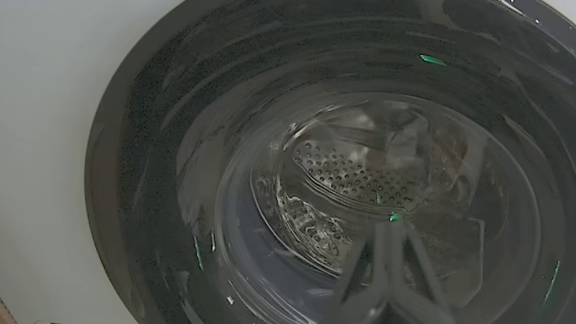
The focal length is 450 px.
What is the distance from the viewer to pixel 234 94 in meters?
0.361

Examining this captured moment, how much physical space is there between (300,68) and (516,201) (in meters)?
0.212

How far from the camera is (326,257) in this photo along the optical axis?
0.505m

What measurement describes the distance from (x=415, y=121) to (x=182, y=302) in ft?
0.944

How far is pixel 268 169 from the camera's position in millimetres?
442

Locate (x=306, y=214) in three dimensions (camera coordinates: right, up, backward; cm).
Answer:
(1.9, -5.5, -48.0)

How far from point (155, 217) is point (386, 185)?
0.696 ft

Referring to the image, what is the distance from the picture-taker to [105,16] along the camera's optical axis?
1.263ft

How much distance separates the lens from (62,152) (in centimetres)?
46.2

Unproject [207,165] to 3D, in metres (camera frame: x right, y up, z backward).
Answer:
(-0.065, -0.004, -0.405)

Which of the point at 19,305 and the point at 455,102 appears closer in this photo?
the point at 455,102

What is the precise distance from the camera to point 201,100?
366 millimetres

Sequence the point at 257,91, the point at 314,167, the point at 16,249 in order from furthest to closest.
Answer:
the point at 16,249 > the point at 314,167 > the point at 257,91

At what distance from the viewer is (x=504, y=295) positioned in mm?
400

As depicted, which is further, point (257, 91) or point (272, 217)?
point (272, 217)

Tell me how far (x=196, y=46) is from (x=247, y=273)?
23.9cm

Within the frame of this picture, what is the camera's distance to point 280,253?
1.634 ft

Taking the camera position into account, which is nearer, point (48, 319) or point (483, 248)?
point (483, 248)

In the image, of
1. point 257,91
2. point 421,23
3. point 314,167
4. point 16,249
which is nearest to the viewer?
point 421,23

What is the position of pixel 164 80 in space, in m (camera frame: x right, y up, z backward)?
(-0.086, 0.057, -0.359)

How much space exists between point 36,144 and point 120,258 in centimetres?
12.7

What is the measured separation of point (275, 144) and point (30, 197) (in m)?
0.258

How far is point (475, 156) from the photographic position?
1.203ft
